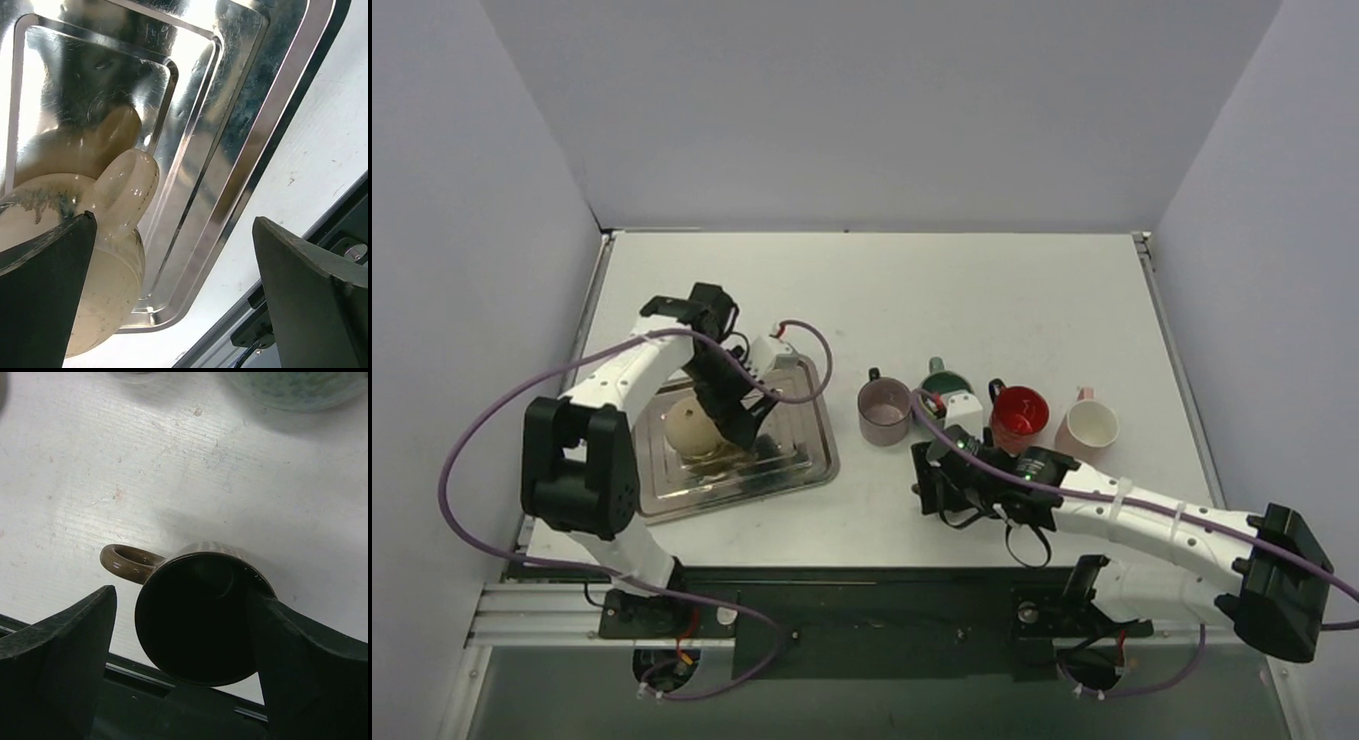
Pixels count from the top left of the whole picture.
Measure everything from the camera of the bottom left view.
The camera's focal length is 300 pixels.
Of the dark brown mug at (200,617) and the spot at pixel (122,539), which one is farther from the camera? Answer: spot at pixel (122,539)
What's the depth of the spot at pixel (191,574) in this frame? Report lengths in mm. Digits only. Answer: 213
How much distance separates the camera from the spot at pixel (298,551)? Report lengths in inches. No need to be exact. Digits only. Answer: 8
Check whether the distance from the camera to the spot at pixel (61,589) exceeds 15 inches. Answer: no
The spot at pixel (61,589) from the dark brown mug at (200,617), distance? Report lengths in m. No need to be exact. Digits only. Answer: 0.12
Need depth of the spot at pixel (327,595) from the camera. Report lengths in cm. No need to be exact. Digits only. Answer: 21
